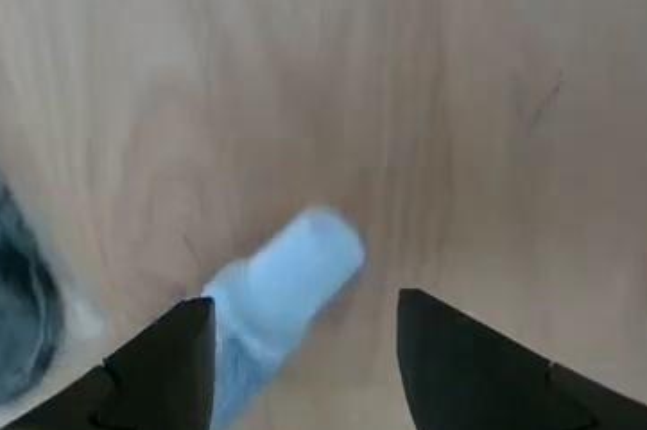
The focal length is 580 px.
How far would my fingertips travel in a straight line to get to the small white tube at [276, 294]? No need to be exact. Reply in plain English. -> The distance separating the small white tube at [276, 294] from the fingertips is 2 centimetres.
